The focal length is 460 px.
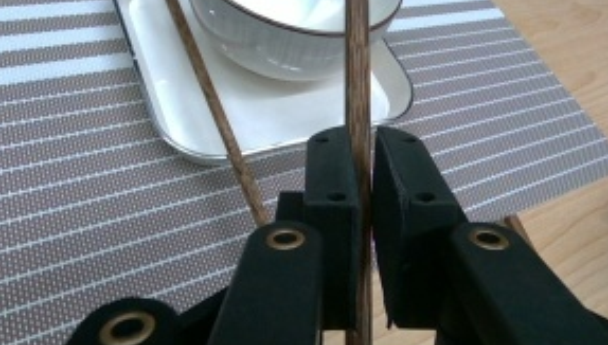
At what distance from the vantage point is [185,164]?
0.753 ft

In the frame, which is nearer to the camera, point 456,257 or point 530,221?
point 456,257

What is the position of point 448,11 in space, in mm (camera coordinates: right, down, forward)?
(113, -126, 352)

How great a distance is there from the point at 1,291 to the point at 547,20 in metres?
0.424

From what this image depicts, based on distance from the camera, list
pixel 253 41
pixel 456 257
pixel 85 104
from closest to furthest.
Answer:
1. pixel 456 257
2. pixel 253 41
3. pixel 85 104

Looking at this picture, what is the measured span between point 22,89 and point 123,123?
2.03 inches

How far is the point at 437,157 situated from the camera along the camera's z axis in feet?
0.893

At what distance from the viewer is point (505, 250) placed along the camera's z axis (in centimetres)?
6.9

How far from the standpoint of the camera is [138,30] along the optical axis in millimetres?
264

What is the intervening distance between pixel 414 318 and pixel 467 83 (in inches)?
10.38

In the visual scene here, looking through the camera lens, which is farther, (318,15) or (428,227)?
(318,15)

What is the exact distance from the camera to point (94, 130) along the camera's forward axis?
22.7cm

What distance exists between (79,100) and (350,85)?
0.593 ft

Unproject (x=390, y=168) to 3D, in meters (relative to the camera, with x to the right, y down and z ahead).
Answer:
(0.017, -0.001, 0.089)

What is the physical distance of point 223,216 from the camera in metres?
0.220

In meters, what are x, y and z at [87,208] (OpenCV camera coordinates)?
(-0.095, 0.016, 0.207)

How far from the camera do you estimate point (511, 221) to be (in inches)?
9.99

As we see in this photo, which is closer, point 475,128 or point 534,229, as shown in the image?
point 534,229

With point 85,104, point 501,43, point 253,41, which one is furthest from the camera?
point 501,43

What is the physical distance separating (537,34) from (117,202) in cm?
34.1

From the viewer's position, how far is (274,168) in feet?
0.788

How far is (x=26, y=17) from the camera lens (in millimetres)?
251

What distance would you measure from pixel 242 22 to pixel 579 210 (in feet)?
0.756
